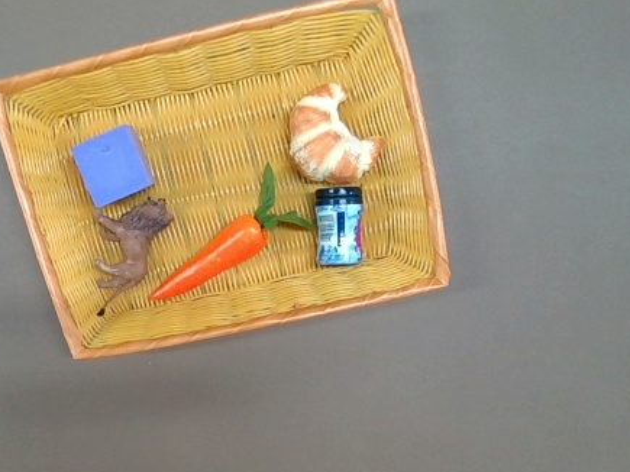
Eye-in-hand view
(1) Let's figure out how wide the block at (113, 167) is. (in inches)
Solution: Somewhere near 2.5 inches.
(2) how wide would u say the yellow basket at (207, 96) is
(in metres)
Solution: About 0.274 metres.
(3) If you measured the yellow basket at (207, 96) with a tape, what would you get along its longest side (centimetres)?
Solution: It's 38.5 centimetres long.
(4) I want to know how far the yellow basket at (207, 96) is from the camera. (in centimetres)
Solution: Looks like 57.1 centimetres.
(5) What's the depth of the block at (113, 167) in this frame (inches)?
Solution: I'd say 21.1 inches.
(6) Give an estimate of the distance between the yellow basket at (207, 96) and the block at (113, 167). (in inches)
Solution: The distance is about 4.9 inches.
